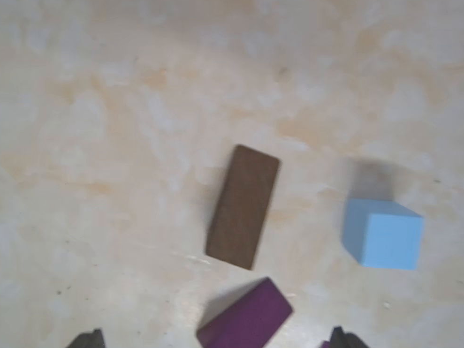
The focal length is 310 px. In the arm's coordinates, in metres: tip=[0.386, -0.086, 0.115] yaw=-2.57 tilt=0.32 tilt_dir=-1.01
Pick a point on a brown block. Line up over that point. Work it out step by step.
Brown block: at (239, 219)
Going straight down, the gripper lands at: (206, 230)
Error right in the image ~ 0.019 m
Error up in the image ~ 0.007 m
Image right, in the arm's axes = (cos(yaw), sin(yaw)) = (cos(-2.57), sin(-2.57)) = (-0.841, -0.541)
Image up, in the arm's axes = (-sin(yaw), cos(yaw)) = (0.541, -0.841)
Move = error right * image right + error up * image up = 0.019 * (-0.841, -0.541) + 0.007 * (0.541, -0.841) = (-0.012, -0.016) m
Target = tip + move = (0.386, -0.086) + (-0.012, -0.016) = (0.374, -0.102) m
Length of the move = sqrt((-0.012)**2 + (-0.016)**2) = 0.02000 m
Already lined up (within 0.02 m)? 0.02000 >= 0.02, so no
